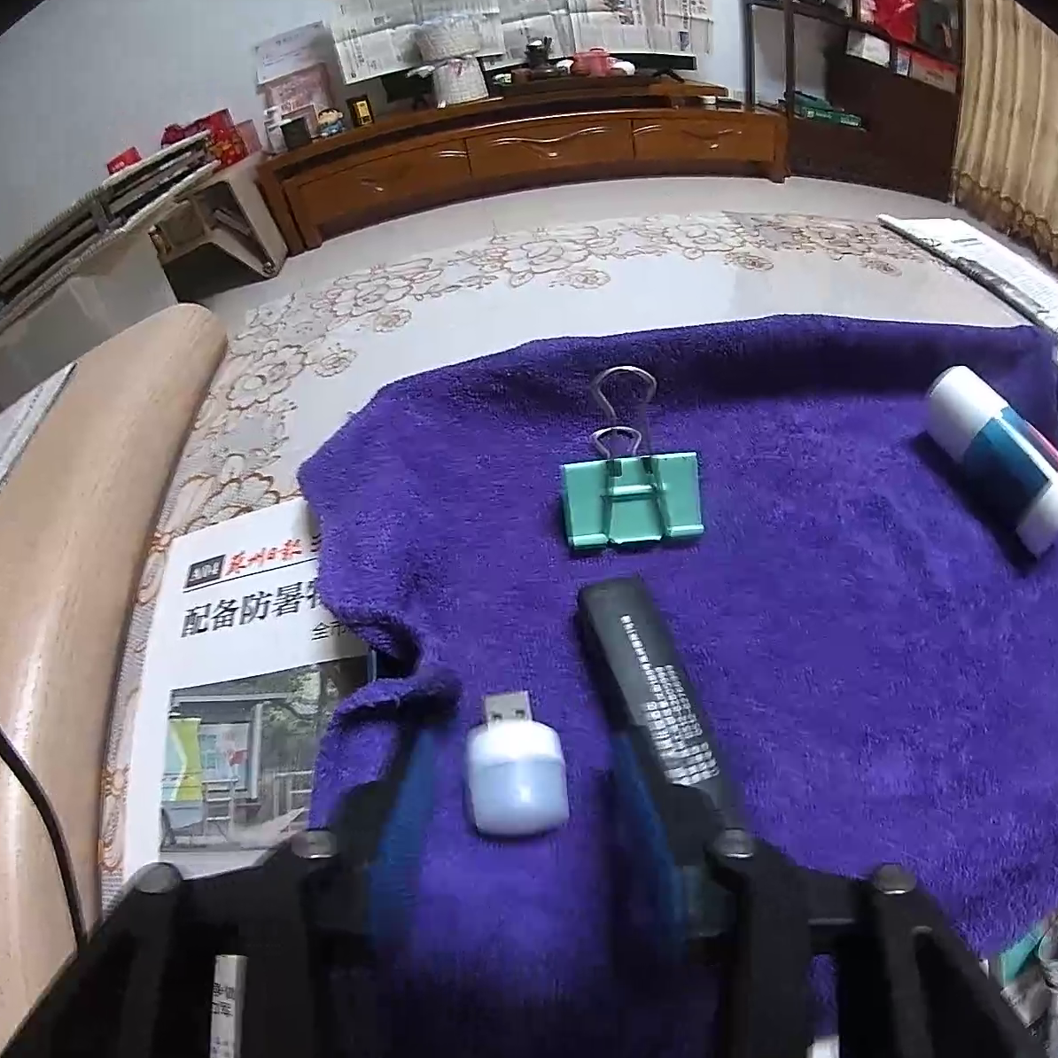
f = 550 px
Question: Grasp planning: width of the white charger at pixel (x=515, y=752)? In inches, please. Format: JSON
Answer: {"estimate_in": 0.9}

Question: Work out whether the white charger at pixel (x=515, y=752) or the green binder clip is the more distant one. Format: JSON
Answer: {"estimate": "green binder clip"}

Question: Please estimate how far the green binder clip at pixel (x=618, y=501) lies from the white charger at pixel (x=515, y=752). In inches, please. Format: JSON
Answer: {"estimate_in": 3.3}

